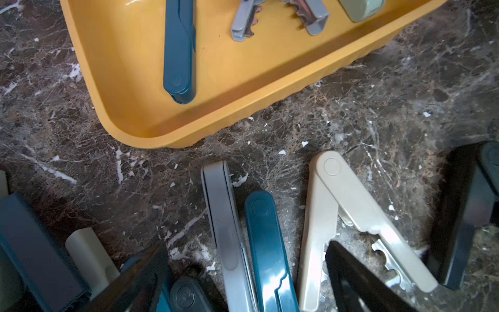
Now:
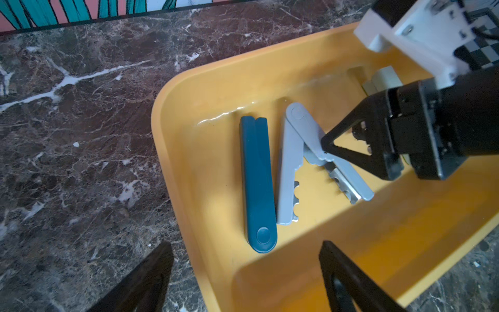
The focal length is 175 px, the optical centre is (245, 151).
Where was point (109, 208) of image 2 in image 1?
[62, 83]
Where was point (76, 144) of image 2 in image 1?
[36, 39]
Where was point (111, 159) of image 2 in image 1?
[62, 48]
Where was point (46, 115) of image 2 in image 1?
[14, 21]
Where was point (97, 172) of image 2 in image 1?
[52, 58]
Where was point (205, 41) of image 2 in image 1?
out of view
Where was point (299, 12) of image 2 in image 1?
out of view
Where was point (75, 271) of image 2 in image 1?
[40, 126]
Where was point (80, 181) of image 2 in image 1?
[41, 66]
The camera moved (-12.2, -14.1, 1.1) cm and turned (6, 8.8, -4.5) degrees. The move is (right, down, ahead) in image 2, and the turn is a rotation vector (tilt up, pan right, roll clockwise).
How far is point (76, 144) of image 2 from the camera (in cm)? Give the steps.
Same point in image 1: (36, 39)
Lens distortion: small, but non-square pixels can throw off triangulation
Depth by eye ≈ 20.6 cm
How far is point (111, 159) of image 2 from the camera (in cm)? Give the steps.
Same point in image 1: (62, 48)
Lens distortion: small, but non-square pixels can throw off triangulation
Depth by eye ≈ 20.7 cm
